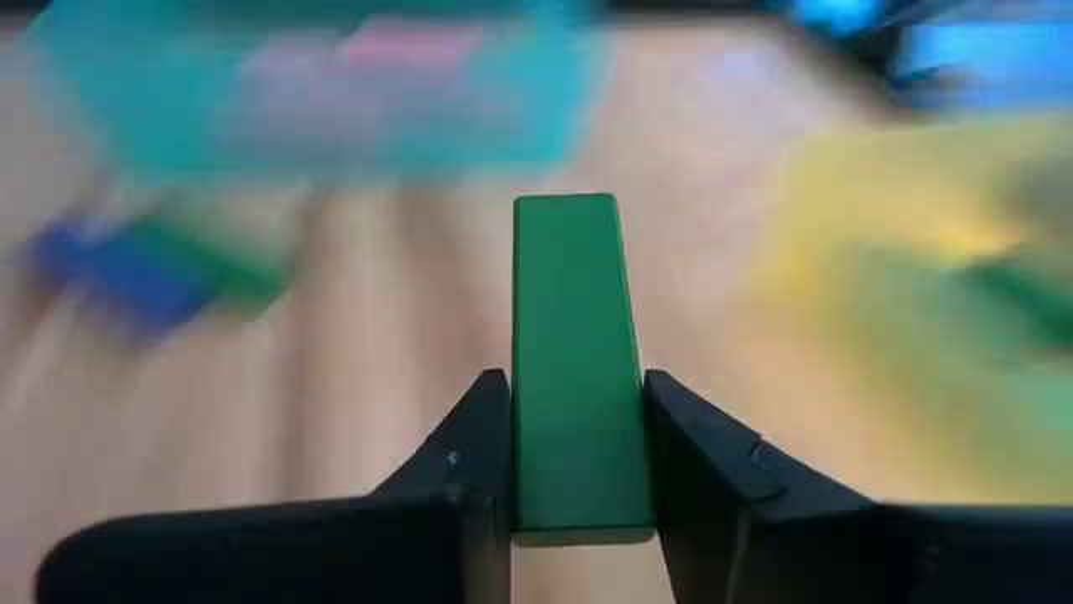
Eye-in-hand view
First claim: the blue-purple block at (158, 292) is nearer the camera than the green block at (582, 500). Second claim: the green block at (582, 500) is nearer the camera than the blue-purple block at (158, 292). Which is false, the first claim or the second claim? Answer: The first claim.
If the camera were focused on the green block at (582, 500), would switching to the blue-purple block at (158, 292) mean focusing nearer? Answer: No.
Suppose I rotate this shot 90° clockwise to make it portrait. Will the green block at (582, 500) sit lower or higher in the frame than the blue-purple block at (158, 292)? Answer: Lower.
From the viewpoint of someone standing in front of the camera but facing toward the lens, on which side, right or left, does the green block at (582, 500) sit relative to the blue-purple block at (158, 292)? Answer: Left.
